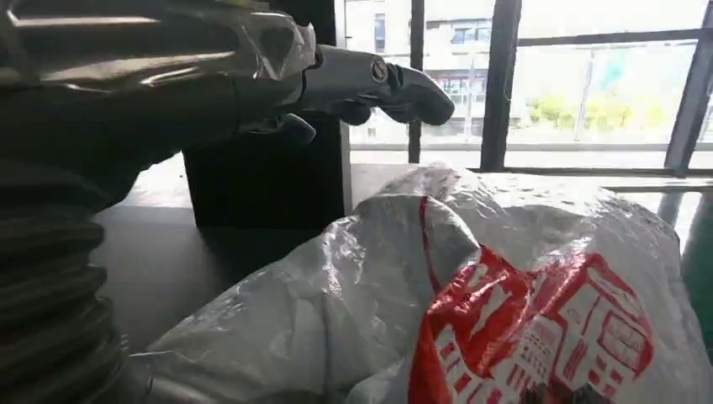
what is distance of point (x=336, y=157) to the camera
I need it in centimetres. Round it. ~25 cm
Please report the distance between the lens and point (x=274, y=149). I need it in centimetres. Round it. ~26 cm
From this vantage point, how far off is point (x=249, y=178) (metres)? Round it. ~0.27 m
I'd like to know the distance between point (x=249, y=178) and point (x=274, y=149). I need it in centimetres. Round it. ~3 cm
